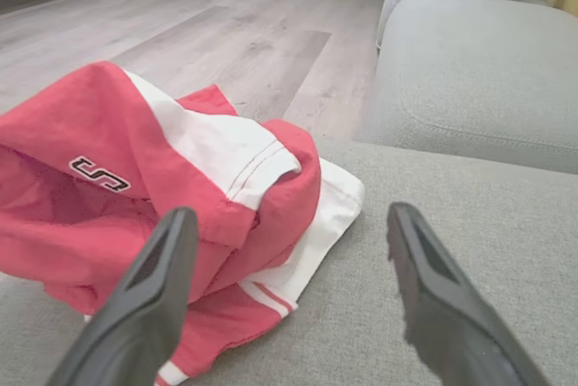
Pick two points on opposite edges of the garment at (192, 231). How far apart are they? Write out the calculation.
Real size: about 17.3 cm
Edges: (23, 103), (294, 308)
Apparent size = sqrt((294 - 23)^2 + (308 - 103)^2) = 340 px
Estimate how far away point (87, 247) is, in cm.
20.6
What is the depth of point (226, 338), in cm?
24.0
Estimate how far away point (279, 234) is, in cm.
26.1
